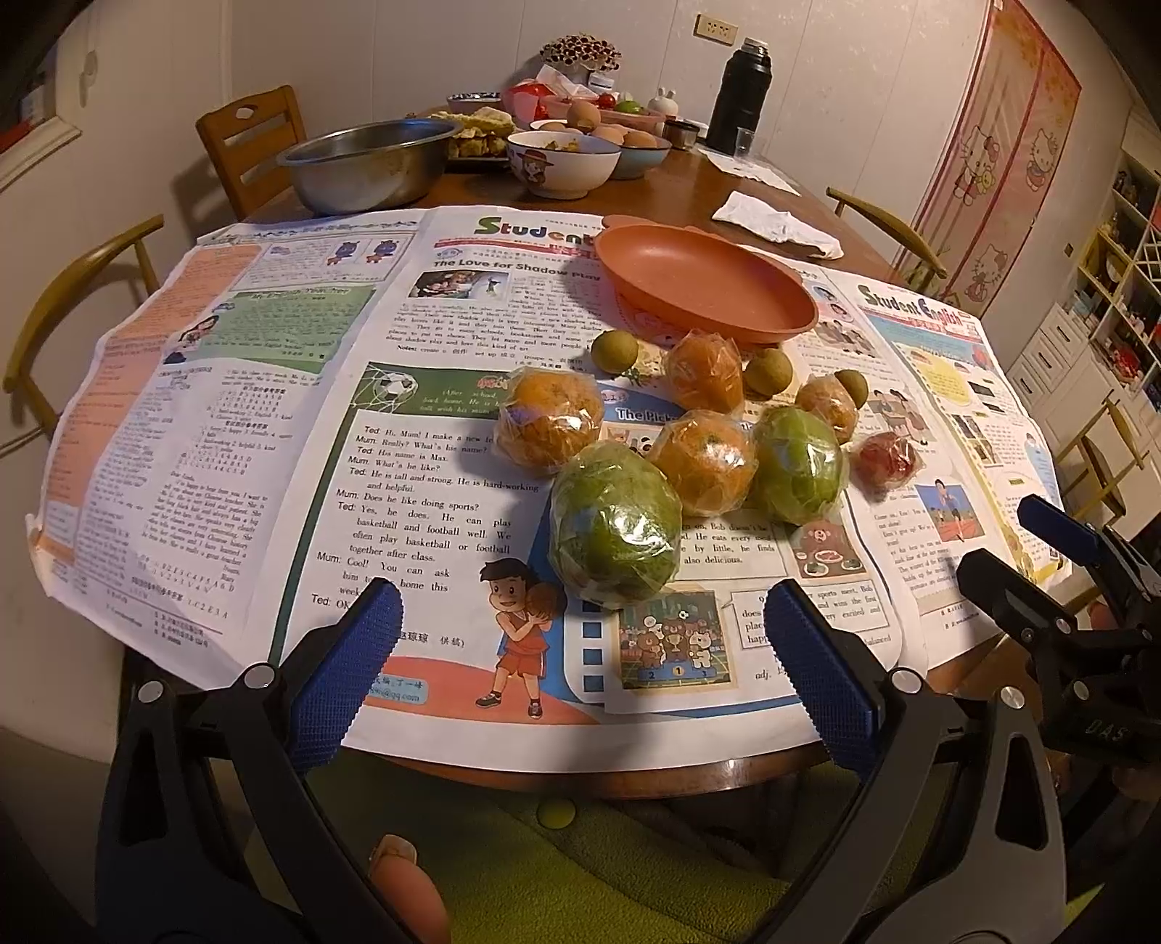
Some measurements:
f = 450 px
Question: Should the green fruit at (614, 536) go down or up in the frame in order to reach the napkin at (760, 218)?
Answer: Up

Question: For reaching the green fruit at (614, 536), does the orange plate at (687, 277) go up or down in the picture?
Answer: Down

Question: Would the green fruit at (614, 536) be too wide to fit between fingers spread 22 mm apart? Answer yes or no.
Answer: Yes

Question: Toward the orange plate at (687, 277): does the green fruit at (614, 536) go closer to the camera or farther from the camera?
Answer: Farther

Question: Answer farther or closer: relative to the camera, which way must the napkin at (760, 218) move to reach the orange plate at (687, 277)?
Answer: Closer

